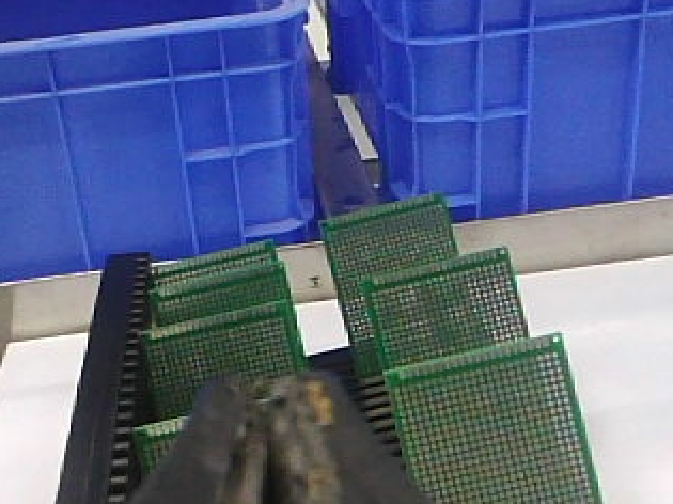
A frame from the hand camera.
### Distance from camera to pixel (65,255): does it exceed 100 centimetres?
No

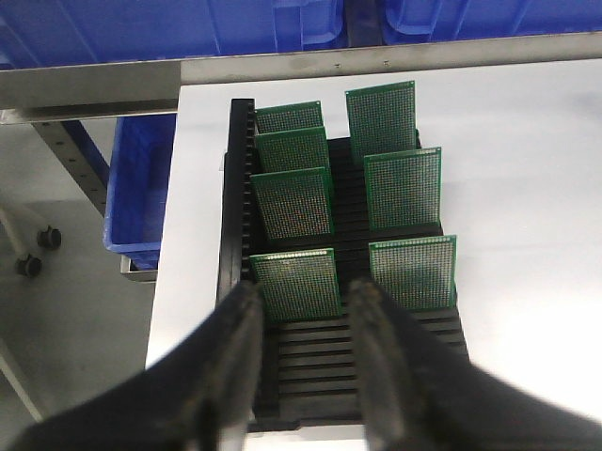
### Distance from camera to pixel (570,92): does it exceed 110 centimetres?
No

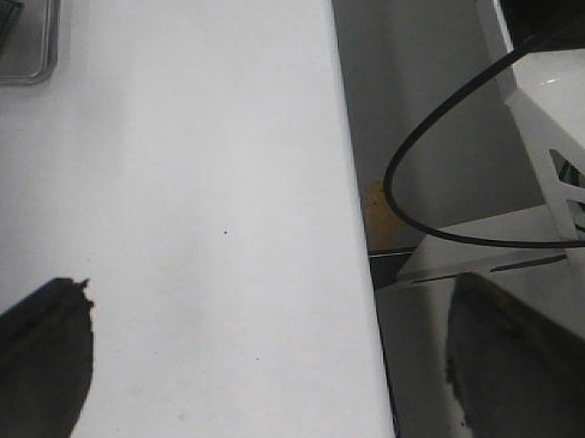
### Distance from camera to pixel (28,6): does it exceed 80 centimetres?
No

